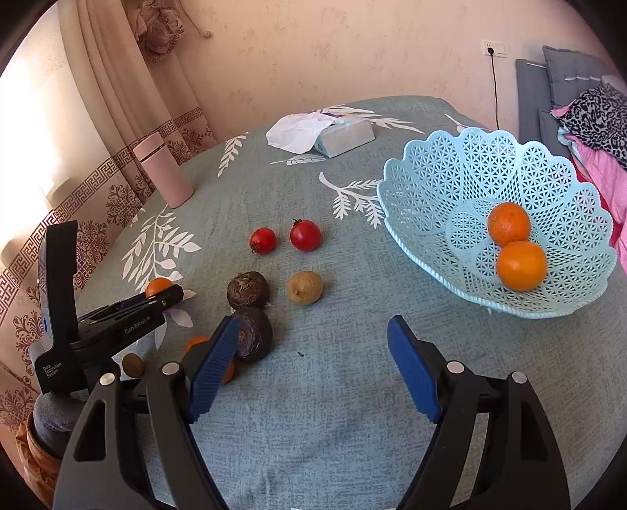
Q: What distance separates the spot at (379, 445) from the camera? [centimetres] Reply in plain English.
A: The depth of the spot at (379, 445) is 10.1 centimetres.
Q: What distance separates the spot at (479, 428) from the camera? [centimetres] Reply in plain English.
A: The depth of the spot at (479, 428) is 8.5 centimetres.
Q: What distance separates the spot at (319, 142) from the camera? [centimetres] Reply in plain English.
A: The depth of the spot at (319, 142) is 33.8 centimetres.
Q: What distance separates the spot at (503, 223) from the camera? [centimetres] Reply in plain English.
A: The depth of the spot at (503, 223) is 14.1 centimetres.
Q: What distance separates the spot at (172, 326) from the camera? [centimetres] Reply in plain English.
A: The depth of the spot at (172, 326) is 22.0 centimetres.
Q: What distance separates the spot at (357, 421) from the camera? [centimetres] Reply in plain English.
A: The depth of the spot at (357, 421) is 11.7 centimetres.
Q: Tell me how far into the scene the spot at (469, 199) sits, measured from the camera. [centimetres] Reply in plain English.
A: From the viewpoint of this photo, the spot at (469, 199) is 20.5 centimetres away.
